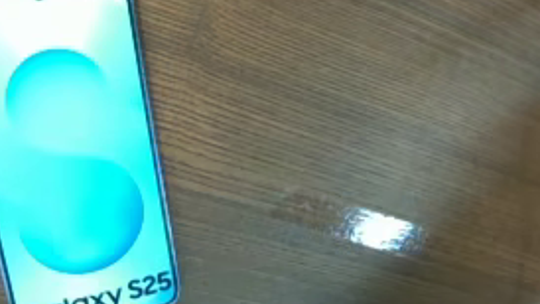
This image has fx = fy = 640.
How long would a straight line from the spot at pixel (399, 198) to the spot at pixel (336, 91) be (cm)? Round it. Tell me briefly.
Answer: roughly 7 cm
Let me know the depth of the spot at pixel (336, 91). Report lengths in cm. Round it. Tell me briefly.
Answer: 30 cm.
Pick the farther one: the spot at pixel (60, 141) or the spot at pixel (282, 269). Tell me briefly.
Answer: The spot at pixel (282, 269) is farther.
Of the spot at pixel (438, 76) and the spot at pixel (103, 20), which one is farther from the camera? Tell me briefly.
Answer: My answer is the spot at pixel (438, 76).
If you measured from the camera, would the spot at pixel (109, 147) or the spot at pixel (399, 198) be closer? Tell me briefly.
Answer: The spot at pixel (109, 147).
